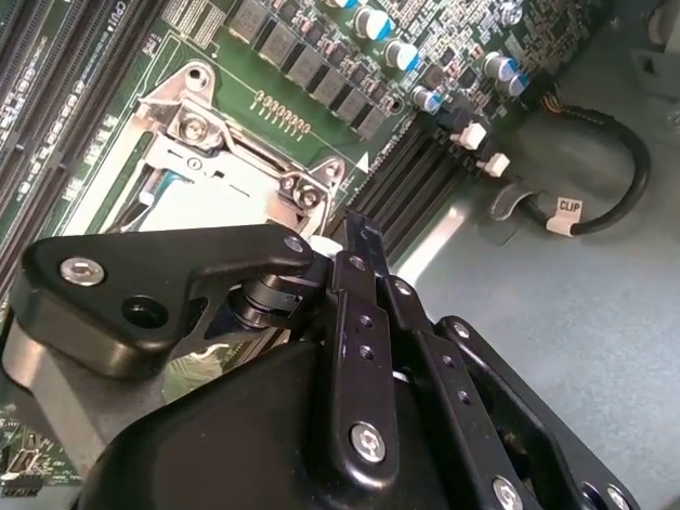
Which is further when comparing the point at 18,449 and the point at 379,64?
the point at 18,449

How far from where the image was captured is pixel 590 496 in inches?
3.14

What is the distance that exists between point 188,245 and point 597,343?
0.428 feet

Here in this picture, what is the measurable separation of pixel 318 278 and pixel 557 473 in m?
0.07

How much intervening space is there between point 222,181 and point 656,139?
14.6 centimetres

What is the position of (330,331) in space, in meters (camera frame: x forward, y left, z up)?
(0.088, 0.002, -0.016)

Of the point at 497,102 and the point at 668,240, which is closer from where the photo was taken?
the point at 668,240

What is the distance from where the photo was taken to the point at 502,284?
0.17 metres

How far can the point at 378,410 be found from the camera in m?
0.07

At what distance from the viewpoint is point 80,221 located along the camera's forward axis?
131 mm

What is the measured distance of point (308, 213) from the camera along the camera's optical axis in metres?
0.16

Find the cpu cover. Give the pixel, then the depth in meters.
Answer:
(208, 156), 0.131 meters

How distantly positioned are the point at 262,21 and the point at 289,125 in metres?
0.03

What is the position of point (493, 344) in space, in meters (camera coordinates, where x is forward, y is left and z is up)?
(0.164, -0.059, -0.035)

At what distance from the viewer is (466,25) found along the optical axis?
0.483 feet

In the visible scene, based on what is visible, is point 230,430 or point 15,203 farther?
point 15,203

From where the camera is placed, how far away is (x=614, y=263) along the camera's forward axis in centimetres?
14.4

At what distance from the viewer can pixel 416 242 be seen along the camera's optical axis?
199mm
